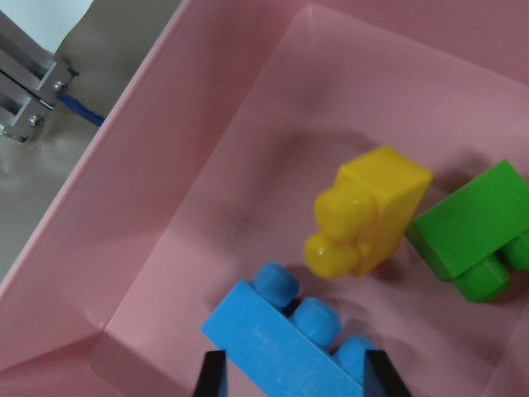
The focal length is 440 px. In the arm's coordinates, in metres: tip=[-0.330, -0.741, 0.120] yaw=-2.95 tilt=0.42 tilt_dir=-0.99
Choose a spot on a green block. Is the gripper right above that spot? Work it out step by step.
Green block: at (490, 218)
Where the gripper would land: (315, 358)
Offset right in the image ≈ 0.097 m
Offset up in the image ≈ 0.071 m
Image right, in the arm's axes = (cos(yaw), sin(yaw)) = (cos(-2.95), sin(-2.95)) = (-0.982, -0.190)
Image up, in the arm's axes = (-sin(yaw), cos(yaw)) = (0.190, -0.982)
Move = offset right × image right + offset up × image up = 0.097 × (-0.982, -0.190) + 0.071 × (0.190, -0.982) = (-0.082, -0.088) m
Goal = tip + move = (-0.330, -0.741) + (-0.082, -0.088) = (-0.412, -0.829) m
Distance to move = √((-0.082)² + (-0.088)²) = 0.120 m
Lined up (within 0.02 m)? 0.120 ≥ 0.02, so no
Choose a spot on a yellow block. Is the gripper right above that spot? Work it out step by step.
Yellow block: at (370, 205)
Where the gripper would land: (315, 358)
Offset right in the image ≈ 0.032 m
Offset up in the image ≈ 0.072 m
Image right, in the arm's axes = (cos(yaw), sin(yaw)) = (cos(-2.95), sin(-2.95)) = (-0.982, -0.190)
Image up, in the arm's axes = (-sin(yaw), cos(yaw)) = (0.190, -0.982)
Move = offset right × image right + offset up × image up = 0.032 × (-0.982, -0.190) + 0.072 × (0.190, -0.982) = (-0.018, -0.077) m
Goal = tip + move = (-0.330, -0.741) + (-0.018, -0.077) = (-0.348, -0.818) m
Distance to move = √((-0.018)² + (-0.077)²) = 0.079 m
Lined up (within 0.02 m)? 0.079 ≥ 0.02, so no
